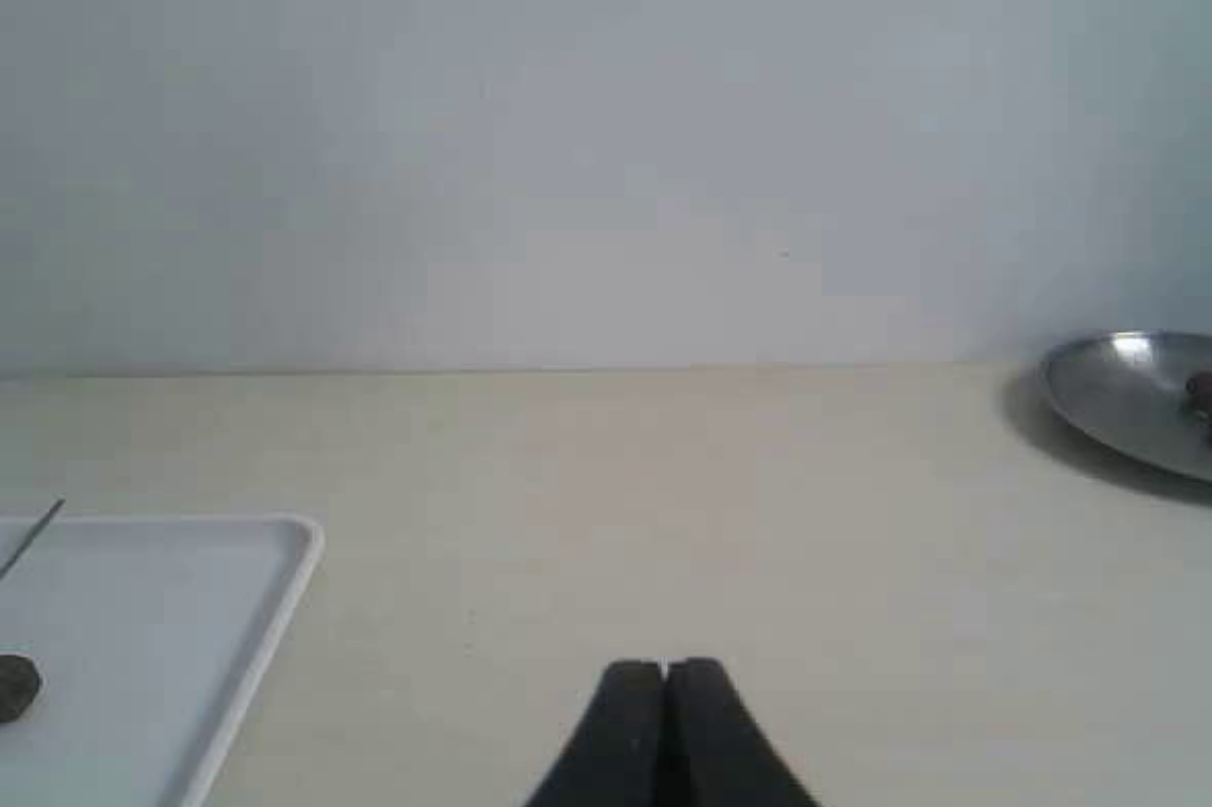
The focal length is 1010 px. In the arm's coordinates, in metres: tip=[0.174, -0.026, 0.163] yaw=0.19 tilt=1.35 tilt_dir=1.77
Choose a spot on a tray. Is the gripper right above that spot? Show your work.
Tray: pixel (148, 621)
Where the gripper would land: below the image
Error right in the image ~ -0.219 m
Error up in the image ~ 0.249 m
Image right, in the arm's axes = (cos(yaw), sin(yaw)) = (cos(0.19), sin(0.19)) = (0.982, 0.189)
Image up, in the arm's axes = (-sin(yaw), cos(yaw)) = (-0.189, 0.982)
Move = error right * image right + error up * image up = -0.219 * (0.982, 0.189) + 0.249 * (-0.189, 0.982) = (-0.262, 0.203) m
New position = tip + move = (0.174, -0.026) + (-0.262, 0.203) = (-0.088, 0.177) m
Length of the move = sqrt((-0.262)**2 + 0.203**2) = 0.331 m
Lined up (within 0.02 m)? 0.331 >= 0.02, so no
